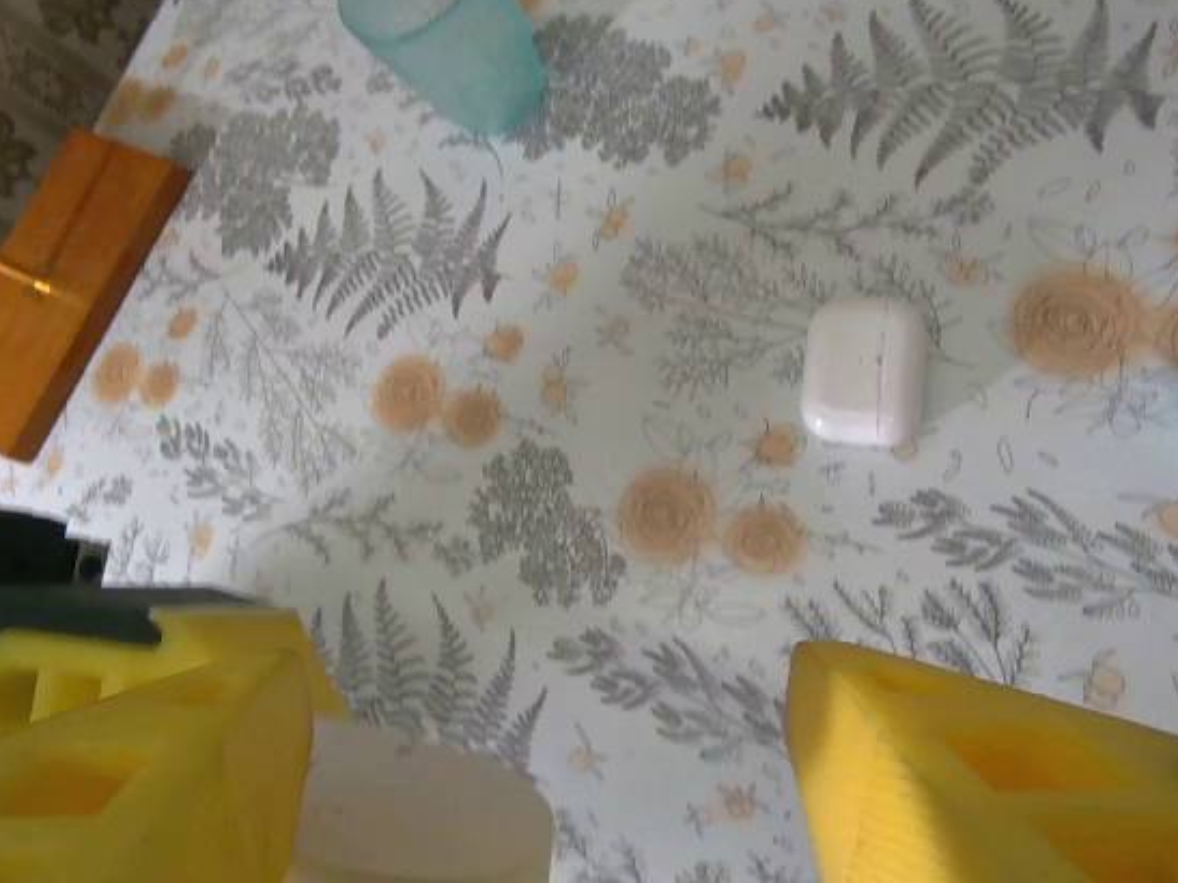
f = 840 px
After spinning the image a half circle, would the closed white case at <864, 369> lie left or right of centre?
Left.
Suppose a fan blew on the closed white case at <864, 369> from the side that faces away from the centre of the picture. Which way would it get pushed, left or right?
Left.
